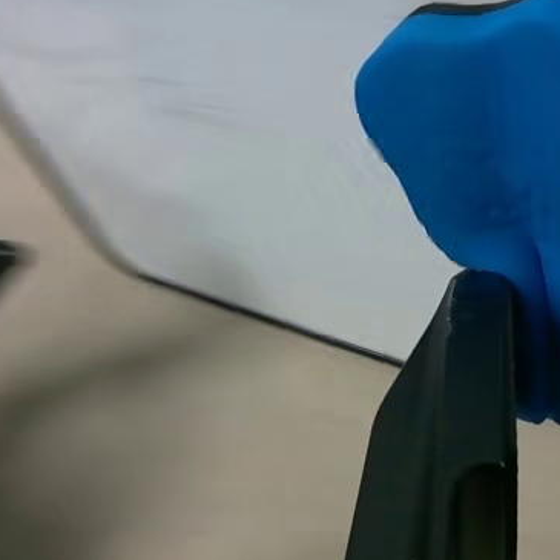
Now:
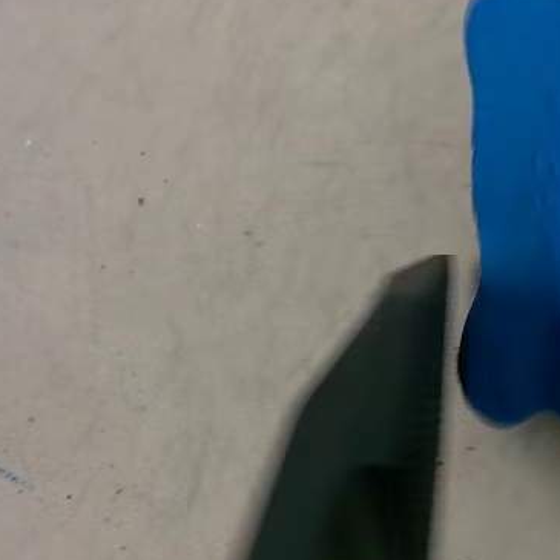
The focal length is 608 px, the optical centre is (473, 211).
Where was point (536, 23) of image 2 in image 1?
moved
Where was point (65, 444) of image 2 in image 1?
out of view
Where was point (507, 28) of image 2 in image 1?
moved
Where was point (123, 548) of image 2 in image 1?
out of view
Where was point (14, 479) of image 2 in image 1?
out of view
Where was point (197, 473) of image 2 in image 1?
out of view
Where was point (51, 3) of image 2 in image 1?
out of view
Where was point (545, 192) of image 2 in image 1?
moved
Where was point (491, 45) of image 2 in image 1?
moved
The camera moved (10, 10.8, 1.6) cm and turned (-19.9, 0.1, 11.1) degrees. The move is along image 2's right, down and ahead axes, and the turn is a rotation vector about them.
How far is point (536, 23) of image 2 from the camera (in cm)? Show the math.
Match in image 1: it moved, so can't triangulate
Depth ≈ 8.9 cm
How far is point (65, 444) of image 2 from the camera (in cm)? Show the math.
Match in image 1: out of view, so can't triangulate
Depth ≈ 12.2 cm
